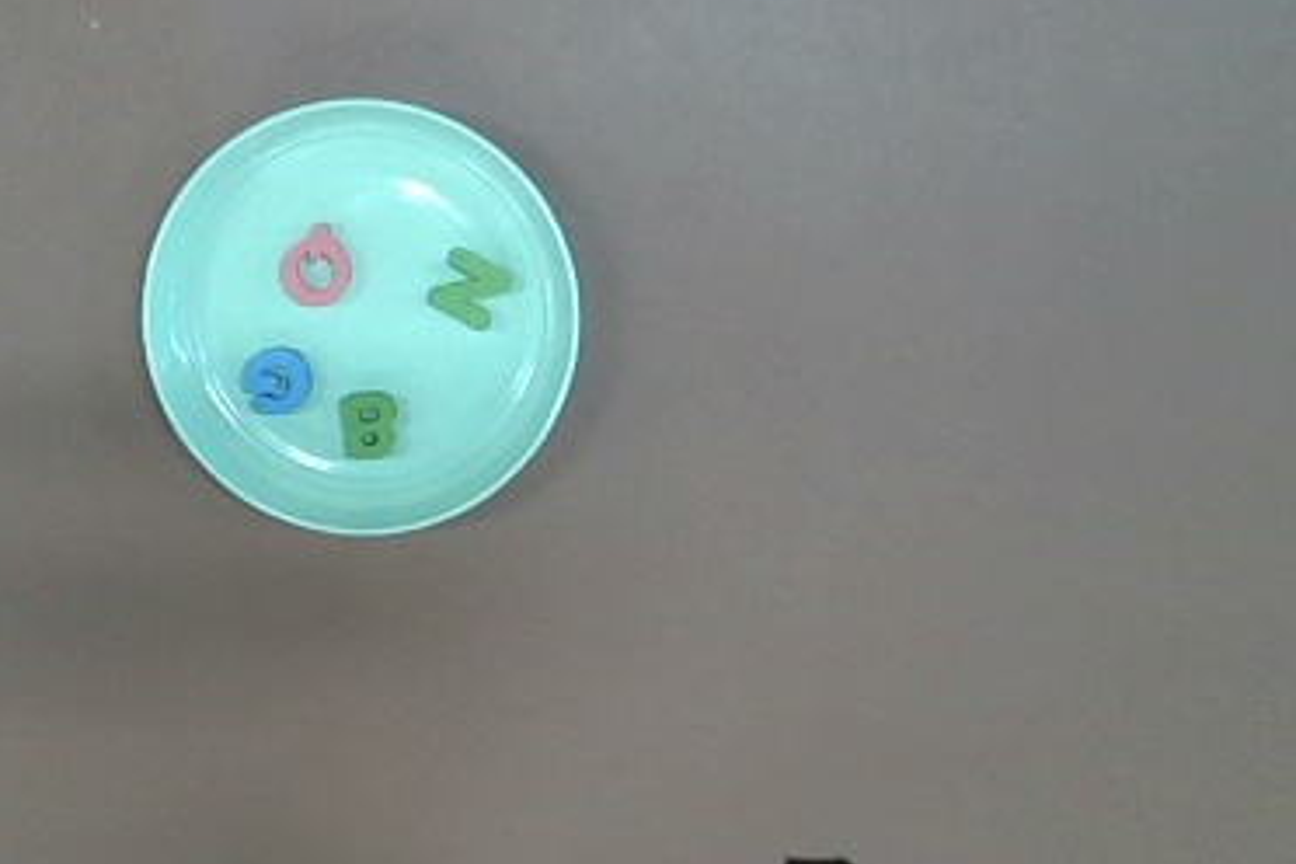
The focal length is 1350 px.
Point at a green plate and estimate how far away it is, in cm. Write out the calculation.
Position in the image: (364, 329)
Opposite edges: (144, 318), (576, 318)
Apparent span = 576 - 144 = 432 px
True span ≈ 19.8 cm
Depth = focal length * true span / apparent span = 1350 * 19.8 / 432 = 61.9 cm
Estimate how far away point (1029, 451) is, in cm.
63.7
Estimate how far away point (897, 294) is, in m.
0.63
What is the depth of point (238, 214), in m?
0.63
